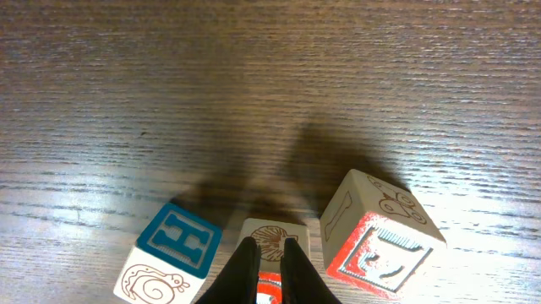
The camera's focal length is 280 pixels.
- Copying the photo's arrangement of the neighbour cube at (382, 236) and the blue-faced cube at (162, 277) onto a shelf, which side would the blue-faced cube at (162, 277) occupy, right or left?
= left
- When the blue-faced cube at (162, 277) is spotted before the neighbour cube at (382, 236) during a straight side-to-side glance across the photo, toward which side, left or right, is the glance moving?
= right
